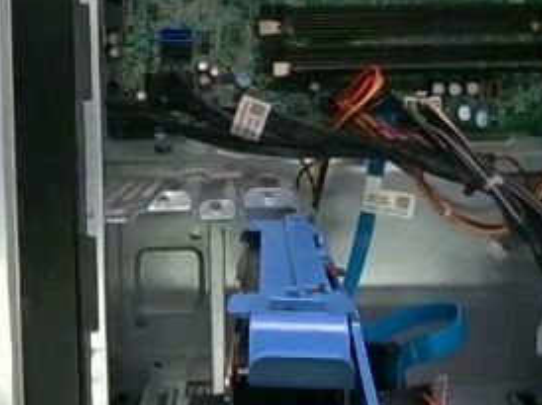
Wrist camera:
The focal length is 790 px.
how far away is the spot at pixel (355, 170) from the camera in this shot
I'd say 426 mm.
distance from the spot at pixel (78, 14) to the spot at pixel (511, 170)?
Around 261 mm.
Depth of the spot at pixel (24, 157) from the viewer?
Roughly 248 mm from the viewpoint.
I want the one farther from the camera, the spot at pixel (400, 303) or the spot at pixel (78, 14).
The spot at pixel (400, 303) is the farther one.
